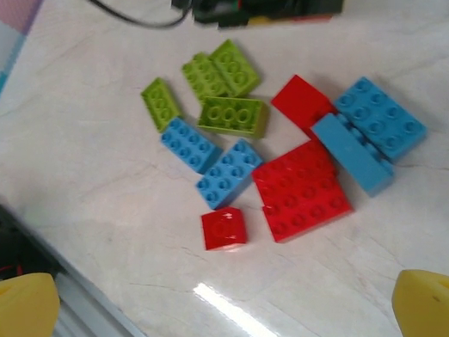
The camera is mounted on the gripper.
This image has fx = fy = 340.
Prompt: From the fingertips, how far forward (along the gripper axis) is the lime brick at (238,117)? Give it in cm. Just the number.
Response: 22.8

Prompt: Which way to the lime brick at (238,117) from the tool tip, left or right?
Response: right

Prompt: Which way, and how far, should the hand shift sideways to be centered on the blue brick at (344,141)? Give it in cm.
Response: right 8.9

